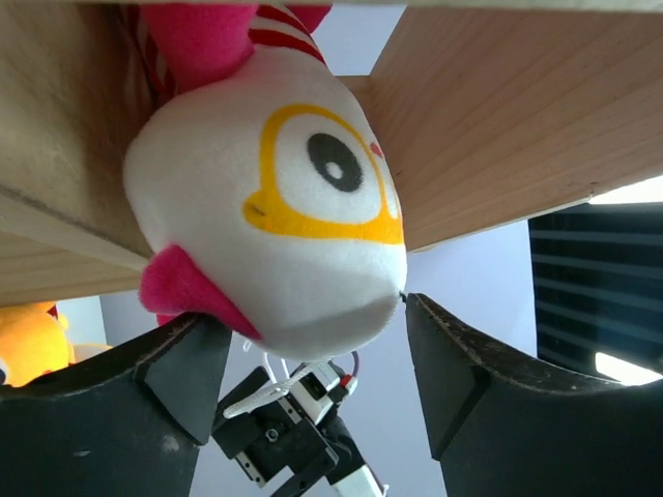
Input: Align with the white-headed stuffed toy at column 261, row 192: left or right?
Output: left
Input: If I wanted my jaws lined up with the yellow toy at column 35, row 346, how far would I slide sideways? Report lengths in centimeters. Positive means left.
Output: 23.2
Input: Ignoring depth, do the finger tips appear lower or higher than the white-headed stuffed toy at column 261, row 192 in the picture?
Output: lower
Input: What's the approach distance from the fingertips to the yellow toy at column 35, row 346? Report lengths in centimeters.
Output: 6.4
